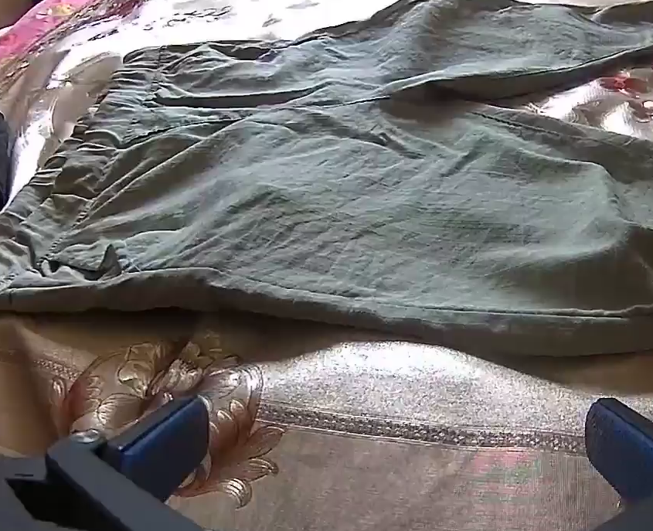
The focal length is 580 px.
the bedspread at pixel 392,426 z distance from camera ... 18 centimetres
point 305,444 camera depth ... 18 centimetres
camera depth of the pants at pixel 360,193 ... 30 centimetres
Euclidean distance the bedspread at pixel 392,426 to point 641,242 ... 13 centimetres
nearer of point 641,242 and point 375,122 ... point 641,242
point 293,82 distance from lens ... 46 centimetres
